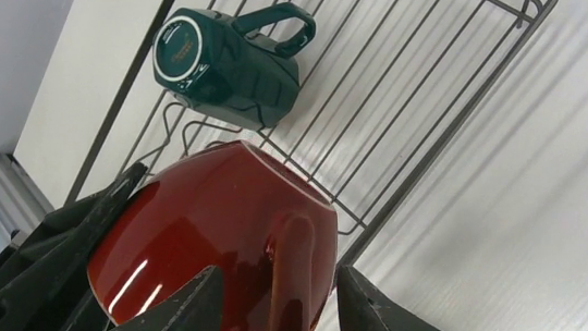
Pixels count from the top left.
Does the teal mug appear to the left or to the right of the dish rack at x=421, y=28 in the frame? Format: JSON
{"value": "left"}
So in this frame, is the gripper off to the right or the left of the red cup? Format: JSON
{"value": "right"}
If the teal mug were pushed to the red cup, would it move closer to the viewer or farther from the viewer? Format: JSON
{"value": "closer"}
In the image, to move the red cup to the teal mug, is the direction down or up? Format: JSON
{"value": "up"}
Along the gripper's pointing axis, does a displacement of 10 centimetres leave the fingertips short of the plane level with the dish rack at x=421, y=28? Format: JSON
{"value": true}
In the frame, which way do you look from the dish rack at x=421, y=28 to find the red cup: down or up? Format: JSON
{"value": "down"}
